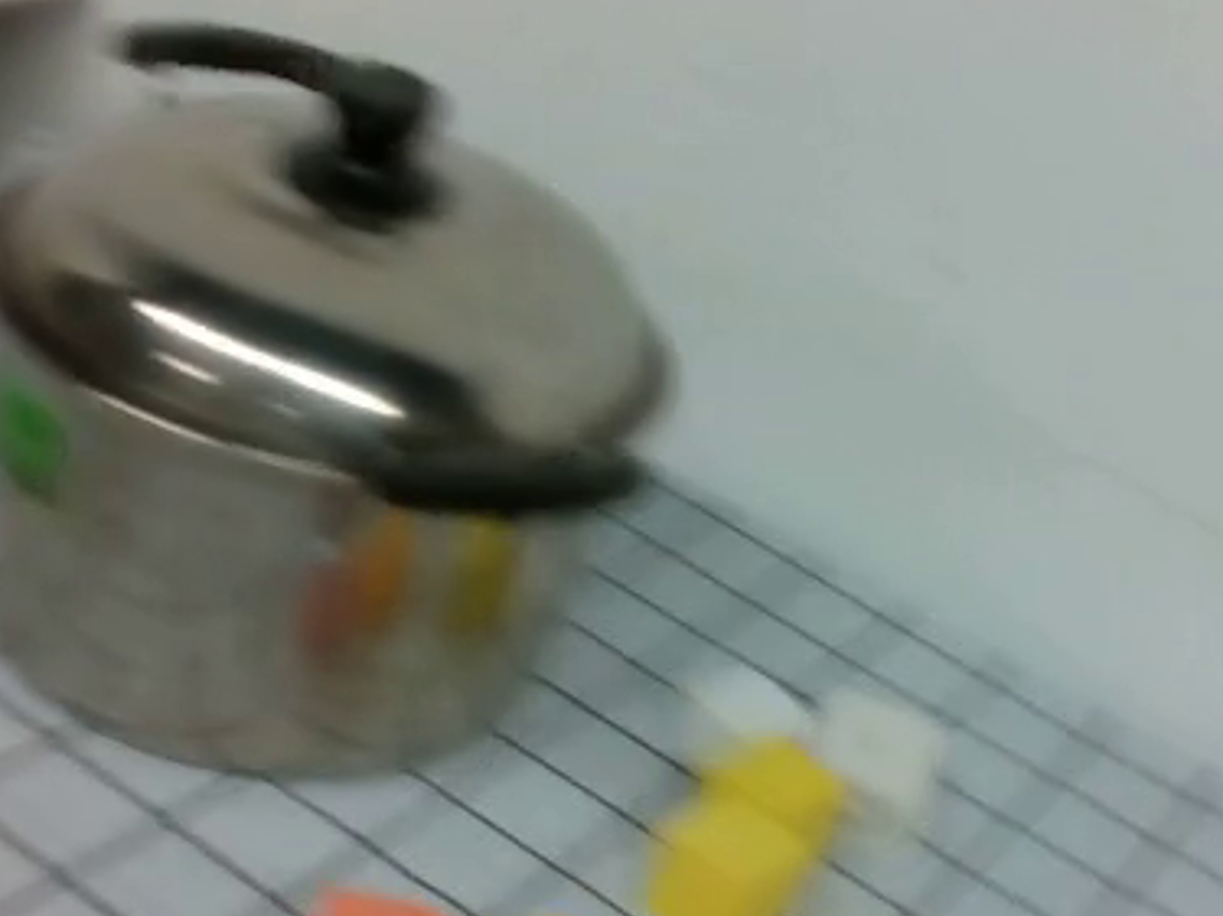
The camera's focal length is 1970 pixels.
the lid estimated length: 19.6 cm
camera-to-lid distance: 56.9 cm
